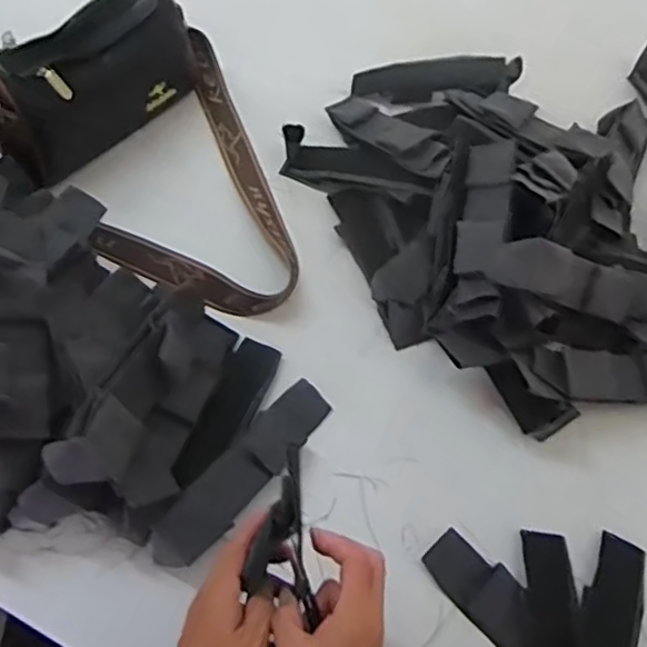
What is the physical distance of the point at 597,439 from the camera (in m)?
0.648

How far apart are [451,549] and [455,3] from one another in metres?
0.858

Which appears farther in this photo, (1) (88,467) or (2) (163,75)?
(2) (163,75)

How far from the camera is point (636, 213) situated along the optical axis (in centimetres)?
78.3

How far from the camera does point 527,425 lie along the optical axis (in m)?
0.613

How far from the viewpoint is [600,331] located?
66.2 cm

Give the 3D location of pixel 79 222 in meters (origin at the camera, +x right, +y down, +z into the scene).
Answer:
(-0.232, -0.095, 0.639)

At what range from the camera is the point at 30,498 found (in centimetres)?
54.5

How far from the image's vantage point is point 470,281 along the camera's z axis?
63.6cm

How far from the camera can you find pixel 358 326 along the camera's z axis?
0.694m

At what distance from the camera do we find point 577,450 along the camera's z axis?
0.641 meters

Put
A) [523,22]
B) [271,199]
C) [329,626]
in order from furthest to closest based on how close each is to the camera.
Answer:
[523,22]
[271,199]
[329,626]

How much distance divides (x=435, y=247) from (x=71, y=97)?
1.303ft

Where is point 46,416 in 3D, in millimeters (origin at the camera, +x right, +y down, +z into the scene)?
(-220, 74, 535)

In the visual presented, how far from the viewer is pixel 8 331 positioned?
0.544m

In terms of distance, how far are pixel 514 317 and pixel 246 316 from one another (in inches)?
10.36

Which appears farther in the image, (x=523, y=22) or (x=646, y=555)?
(x=523, y=22)

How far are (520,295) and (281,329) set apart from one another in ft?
0.781

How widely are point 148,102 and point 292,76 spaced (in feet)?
0.899

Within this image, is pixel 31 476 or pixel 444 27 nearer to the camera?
pixel 31 476

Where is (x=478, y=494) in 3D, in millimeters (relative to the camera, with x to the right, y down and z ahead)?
(140, 155, 610)

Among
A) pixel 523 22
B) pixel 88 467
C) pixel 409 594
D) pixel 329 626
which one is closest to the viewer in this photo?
pixel 329 626

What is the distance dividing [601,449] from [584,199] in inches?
9.98
